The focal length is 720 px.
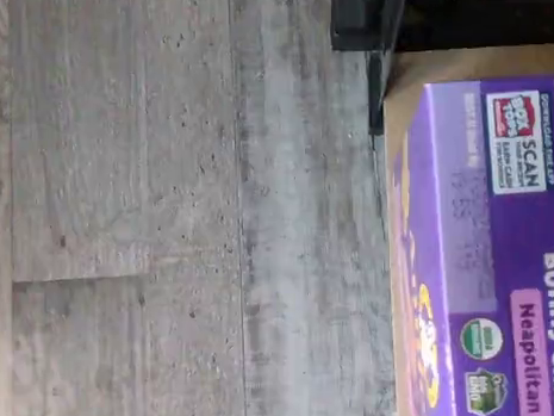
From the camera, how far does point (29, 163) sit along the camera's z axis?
0.465 meters

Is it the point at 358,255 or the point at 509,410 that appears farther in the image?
the point at 358,255

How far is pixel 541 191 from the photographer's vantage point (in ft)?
0.552

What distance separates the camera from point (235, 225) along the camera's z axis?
45.1cm

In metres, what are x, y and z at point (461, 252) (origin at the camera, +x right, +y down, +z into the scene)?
(0.044, 0.011, 0.171)

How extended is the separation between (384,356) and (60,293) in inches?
8.01

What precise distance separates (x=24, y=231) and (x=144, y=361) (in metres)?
0.111

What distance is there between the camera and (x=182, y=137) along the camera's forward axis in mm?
458

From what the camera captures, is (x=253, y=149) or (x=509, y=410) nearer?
(x=509, y=410)

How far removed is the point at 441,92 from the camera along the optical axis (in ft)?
0.568

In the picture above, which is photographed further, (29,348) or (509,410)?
(29,348)

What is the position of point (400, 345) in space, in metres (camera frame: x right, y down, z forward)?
(0.062, 0.068, 0.356)

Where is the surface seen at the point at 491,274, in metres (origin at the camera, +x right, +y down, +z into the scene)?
(0.051, 0.016, 0.169)

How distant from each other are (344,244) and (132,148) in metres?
0.147

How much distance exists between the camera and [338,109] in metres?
0.452

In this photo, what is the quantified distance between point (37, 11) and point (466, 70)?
27.7 centimetres

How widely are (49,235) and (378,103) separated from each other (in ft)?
0.720

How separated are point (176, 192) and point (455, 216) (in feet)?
0.996

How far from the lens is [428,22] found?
1.078 ft

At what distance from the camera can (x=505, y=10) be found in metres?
0.313

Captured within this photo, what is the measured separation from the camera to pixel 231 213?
45.2 cm
